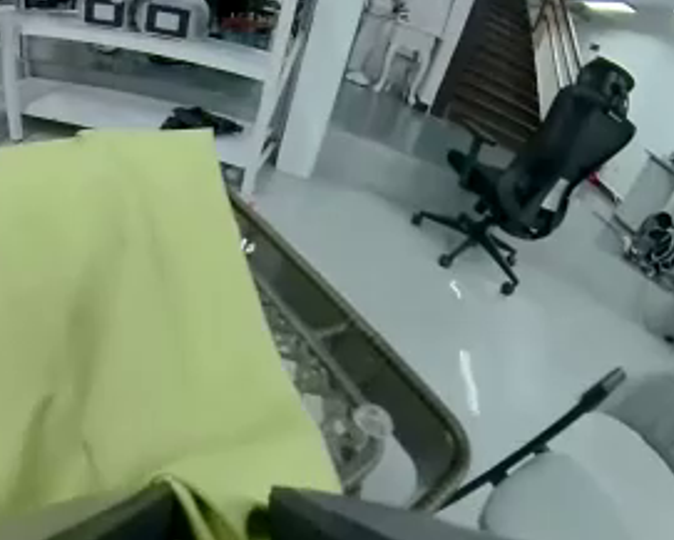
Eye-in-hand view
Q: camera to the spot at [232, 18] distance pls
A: 2.63 metres
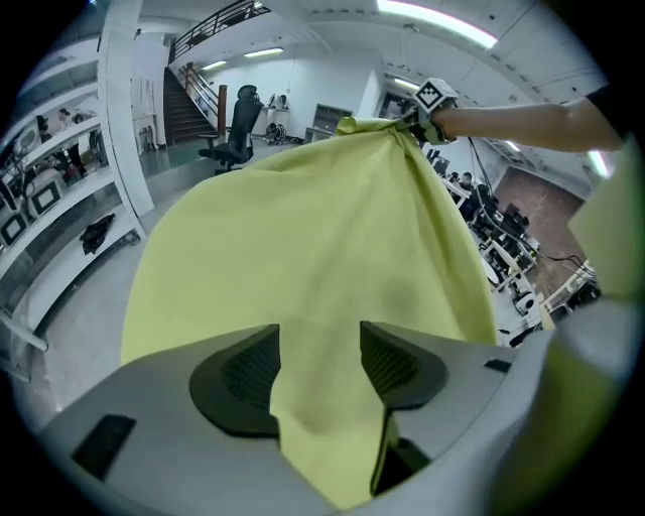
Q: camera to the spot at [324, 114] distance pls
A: 2.68 metres
